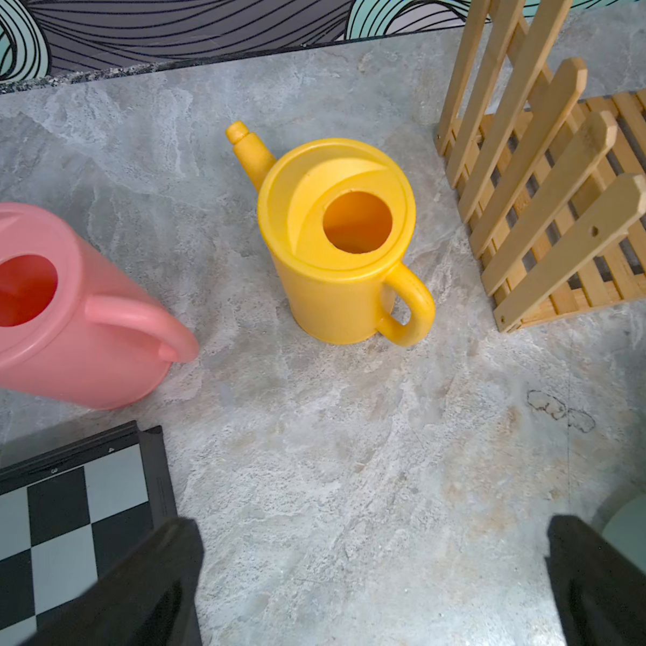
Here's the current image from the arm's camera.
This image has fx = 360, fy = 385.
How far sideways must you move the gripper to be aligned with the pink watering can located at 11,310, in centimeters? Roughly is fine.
I'd say 20 cm left.

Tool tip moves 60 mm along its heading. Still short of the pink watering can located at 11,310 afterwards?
yep

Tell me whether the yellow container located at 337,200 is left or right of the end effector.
Left, that's it.

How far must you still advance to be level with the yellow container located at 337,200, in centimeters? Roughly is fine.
About 16 cm, forward only.

